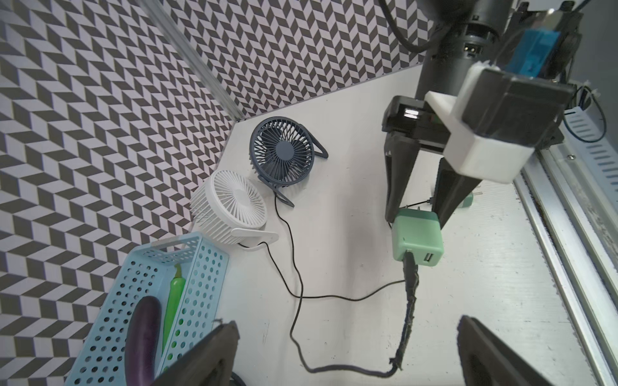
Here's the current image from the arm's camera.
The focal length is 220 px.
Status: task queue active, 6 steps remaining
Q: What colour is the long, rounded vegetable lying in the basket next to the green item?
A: It is dark purple.
Q: Which has the lower depth value, the spot at 472,156 or the blue basket at 187,300?
A: Closer: the spot at 472,156
Q: Tell me the distance from the viewpoint to the white fan at 231,207.
A: Approximately 37.3 cm.
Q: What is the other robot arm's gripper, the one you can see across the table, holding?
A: It is holding a light green, cube-shaped plug or adapter with a black cable attached.
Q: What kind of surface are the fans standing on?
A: A white tabletop
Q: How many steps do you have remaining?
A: I have 6 steps remaining.
